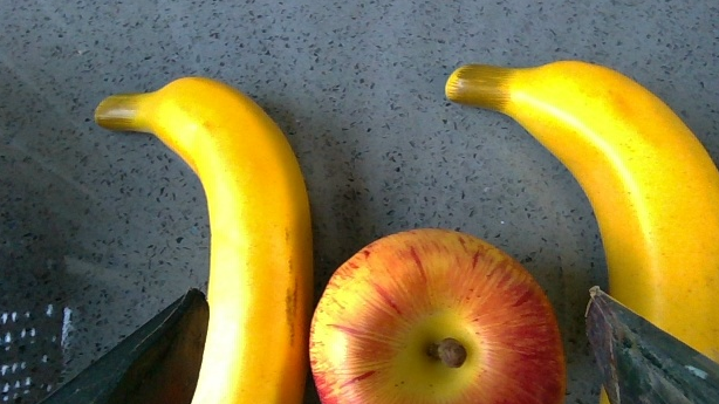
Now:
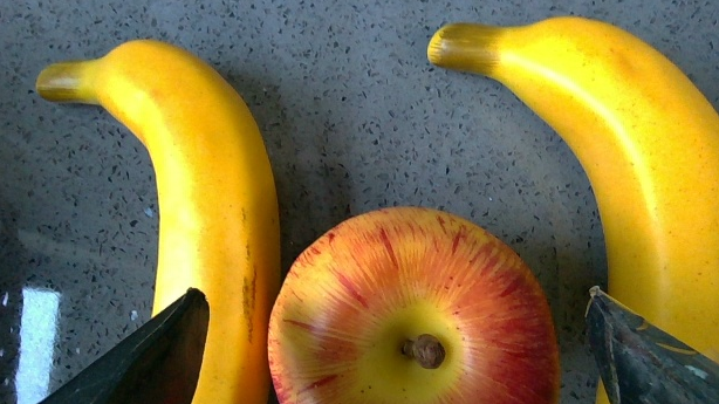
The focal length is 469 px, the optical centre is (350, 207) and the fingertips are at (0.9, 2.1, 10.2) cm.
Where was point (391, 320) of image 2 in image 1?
[420, 325]
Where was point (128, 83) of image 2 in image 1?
[182, 116]
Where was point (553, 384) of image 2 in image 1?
[559, 383]
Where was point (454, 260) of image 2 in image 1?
[474, 275]
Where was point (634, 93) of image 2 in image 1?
[630, 130]
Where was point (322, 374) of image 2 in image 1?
[362, 370]
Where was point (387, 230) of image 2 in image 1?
[416, 248]
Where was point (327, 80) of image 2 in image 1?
[354, 112]
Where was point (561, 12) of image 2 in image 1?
[565, 53]
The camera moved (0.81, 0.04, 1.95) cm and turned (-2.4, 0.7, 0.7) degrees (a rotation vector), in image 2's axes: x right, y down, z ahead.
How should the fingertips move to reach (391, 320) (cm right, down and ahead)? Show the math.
In image 1: (420, 325)
Lens distortion: small
Without the rotation = (420, 325) rotated by (2.4, -0.7, -0.7) degrees = (415, 303)
Parallax in x = 415 - 391 = 24 px
Pixels from centre = 415 - 350 = 65 px
Depth = (focal length * move right - pixels from centre * move ahead) / parallax = (469 * 0.81 - 65 * 1.95) / 24 = (379.89 - 126.75) / 24 = 253.14 / 24 = 10.5 cm
Right of the camera = (x - centre x) * depth / focal length = (391 - 350) * 10.5 / 469 = 0.9 cm
Down from the camera = (y - centre y) * depth / focal length = (320 - 207) * 10.5 / 469 = 2.5 cm
From the fingertips = (right, down, depth) - fingertips = (0.9, 2.5, 10.5) - (0.9, 2.1, 10.2) = (0.0, 0.4, 0.3) cm
Between the fingers? yes
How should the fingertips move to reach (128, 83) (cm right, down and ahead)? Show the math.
In image 1: (182, 116)
Lens distortion: small
Without the rotation = (182, 116) rotated by (2.4, -0.7, -0.7) degrees = (173, 97)
Parallax in x = 173 - 128 = 45 px
Pixels from centre = 173 - 350 = -177 px
Depth = (focal length * move right - pixels from centre * move ahead) / parallax = (469 * 0.81 - (-177) * 1.95) / 45 = (379.89 - (-345.15)) / 45 = 725.04 / 45 = 16.1 cm
Right of the camera = (x - centre x) * depth / focal length = (128 - 350) * 16.1 / 469 = -7.6 cm
Down from the camera = (y - centre y) * depth / focal length = (83 - 207) * 16.1 / 469 = -4.3 cm
From the fingertips = (right, down, depth) - fingertips = (-7.6, -4.3, 16.1) - (0.9, 2.1, 10.2) = (-8.5, -6.4, 5.9) cm
Between the fingers? no
